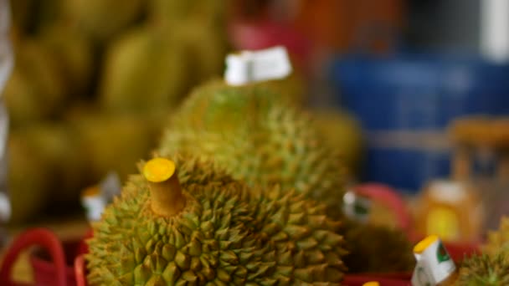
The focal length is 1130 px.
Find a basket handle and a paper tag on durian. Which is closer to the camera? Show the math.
Basket handle: at (388, 201), depth ≈ 119.5 cm
Paper tag on durian: at (257, 66), depth ≈ 103.2 cm
Compare the depths: 103.2 < 119.5
Closer: paper tag on durian
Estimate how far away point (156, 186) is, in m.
0.780
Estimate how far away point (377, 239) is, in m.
0.969
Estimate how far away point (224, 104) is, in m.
1.017
